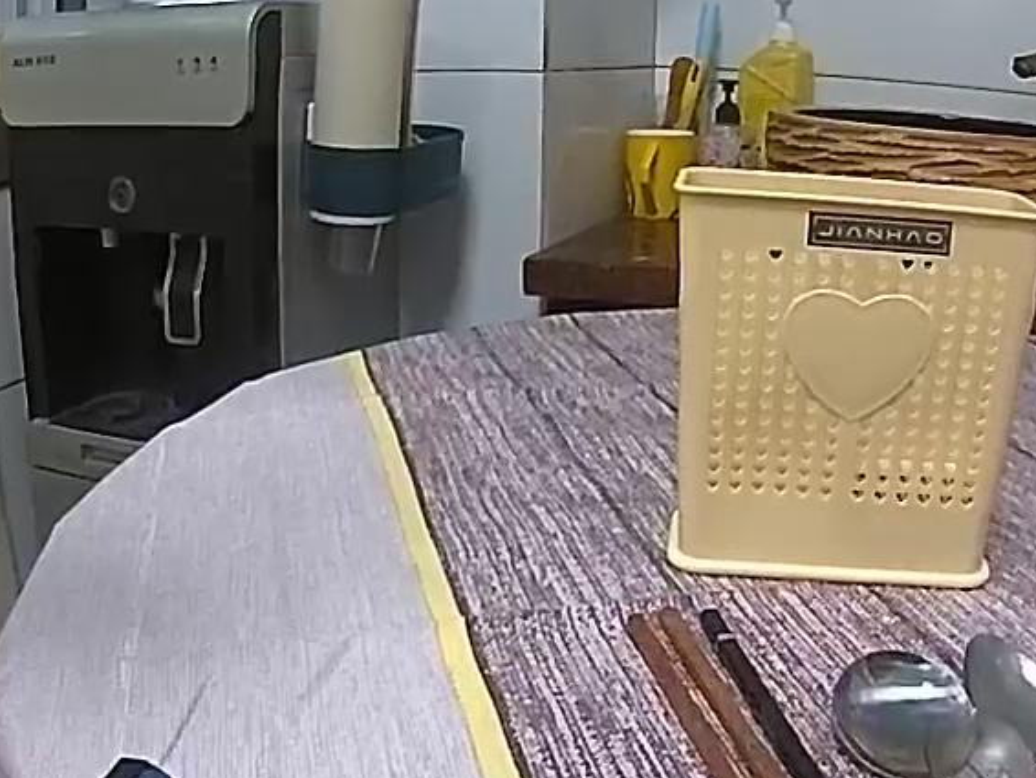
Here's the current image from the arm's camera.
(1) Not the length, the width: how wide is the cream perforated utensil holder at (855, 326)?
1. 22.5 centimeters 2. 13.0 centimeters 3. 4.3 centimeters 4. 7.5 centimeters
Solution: 2
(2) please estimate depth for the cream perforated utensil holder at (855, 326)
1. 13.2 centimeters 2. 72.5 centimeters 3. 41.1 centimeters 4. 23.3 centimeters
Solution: 3
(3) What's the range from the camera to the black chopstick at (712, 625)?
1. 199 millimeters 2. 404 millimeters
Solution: 2
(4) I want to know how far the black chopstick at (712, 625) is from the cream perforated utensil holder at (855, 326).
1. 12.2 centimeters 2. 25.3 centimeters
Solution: 1
